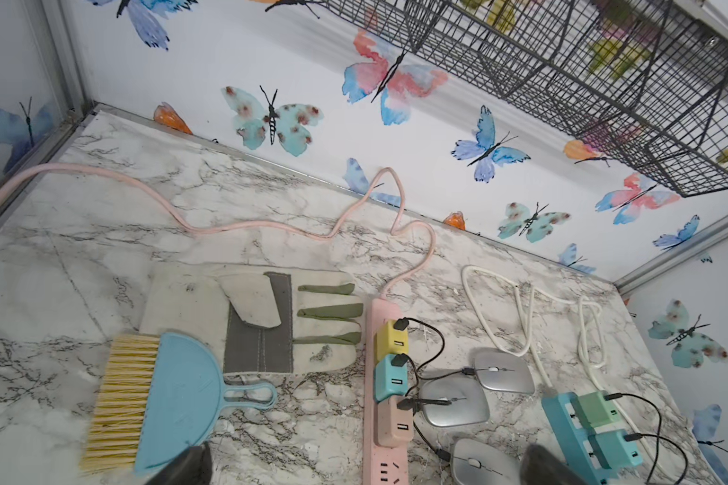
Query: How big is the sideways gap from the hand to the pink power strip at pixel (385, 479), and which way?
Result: 1.0 inches right
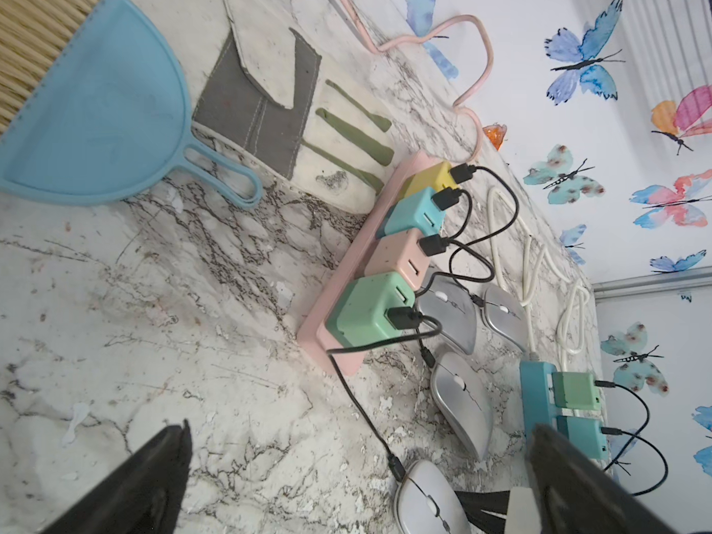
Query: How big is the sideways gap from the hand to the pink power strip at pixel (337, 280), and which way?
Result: 0.4 inches left
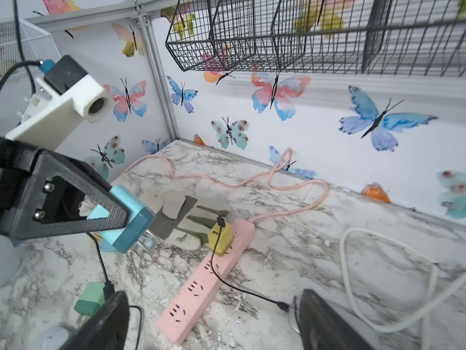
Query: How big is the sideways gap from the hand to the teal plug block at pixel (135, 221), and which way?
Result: 2.4 inches left
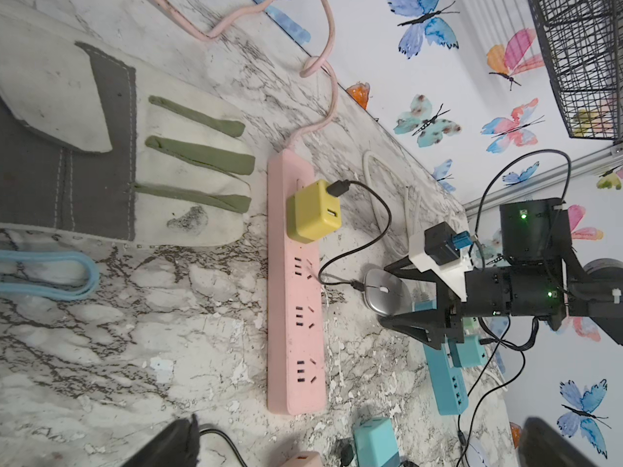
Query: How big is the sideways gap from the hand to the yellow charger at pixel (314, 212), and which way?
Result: 1.2 inches left
